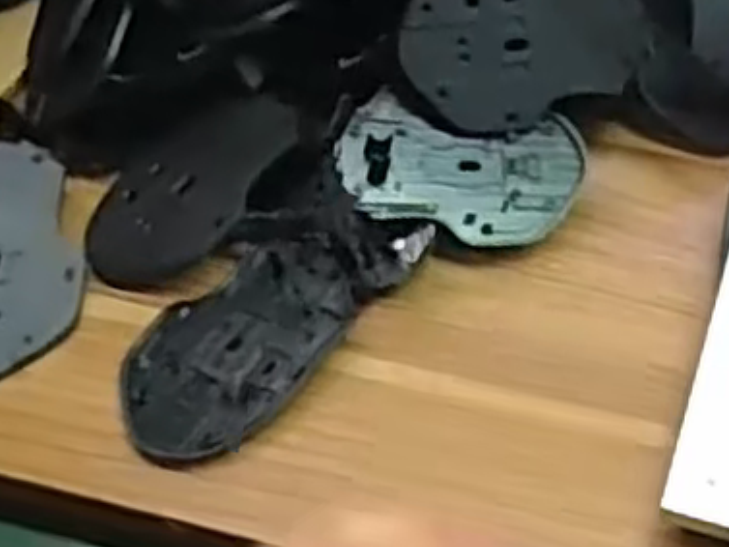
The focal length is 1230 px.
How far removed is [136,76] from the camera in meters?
0.59

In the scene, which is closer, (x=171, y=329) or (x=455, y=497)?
(x=455, y=497)

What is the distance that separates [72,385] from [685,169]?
0.977 ft

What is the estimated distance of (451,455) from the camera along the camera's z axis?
1.518ft

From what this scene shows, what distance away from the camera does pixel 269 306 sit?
53.9 centimetres

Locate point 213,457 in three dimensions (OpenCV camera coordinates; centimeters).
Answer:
(-6.0, 7.4, 50.9)

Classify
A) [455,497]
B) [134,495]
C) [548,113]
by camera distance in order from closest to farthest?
[455,497] → [134,495] → [548,113]

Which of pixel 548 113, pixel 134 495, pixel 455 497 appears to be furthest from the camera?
pixel 548 113

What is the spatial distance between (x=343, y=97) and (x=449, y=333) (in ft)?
0.38

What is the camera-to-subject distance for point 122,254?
576 millimetres

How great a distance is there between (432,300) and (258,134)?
0.12 metres

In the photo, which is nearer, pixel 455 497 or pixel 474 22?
pixel 455 497

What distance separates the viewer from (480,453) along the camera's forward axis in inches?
18.41

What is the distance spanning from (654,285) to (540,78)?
0.357ft

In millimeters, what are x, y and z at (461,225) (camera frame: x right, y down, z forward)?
(43, -22, 549)

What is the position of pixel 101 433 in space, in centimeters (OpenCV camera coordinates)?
(-10.5, 6.5, 51.9)

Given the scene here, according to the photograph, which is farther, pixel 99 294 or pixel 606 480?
pixel 99 294

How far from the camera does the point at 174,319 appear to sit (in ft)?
1.79

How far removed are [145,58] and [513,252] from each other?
19.6 cm

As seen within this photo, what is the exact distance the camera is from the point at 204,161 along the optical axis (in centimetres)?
58.6

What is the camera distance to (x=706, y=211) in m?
0.57

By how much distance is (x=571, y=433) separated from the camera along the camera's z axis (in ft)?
1.59

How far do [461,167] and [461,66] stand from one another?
4.6cm
